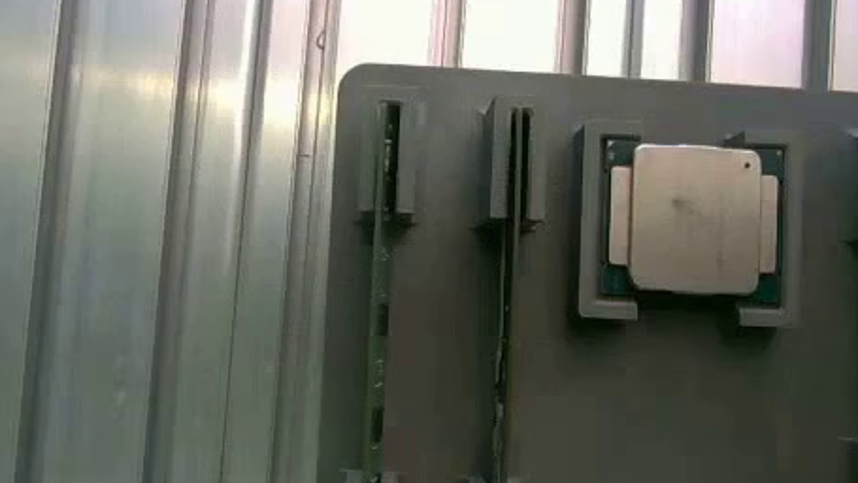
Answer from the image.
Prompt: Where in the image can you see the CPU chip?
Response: x=696, y=216

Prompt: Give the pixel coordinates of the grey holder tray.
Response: x=649, y=448

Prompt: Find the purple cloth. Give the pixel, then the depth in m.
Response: There isn't a purple cloth in this view.

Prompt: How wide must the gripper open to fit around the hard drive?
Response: This image doesn't seem to have a hard drive in it.

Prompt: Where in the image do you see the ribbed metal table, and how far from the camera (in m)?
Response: x=65, y=297, 0.229 m

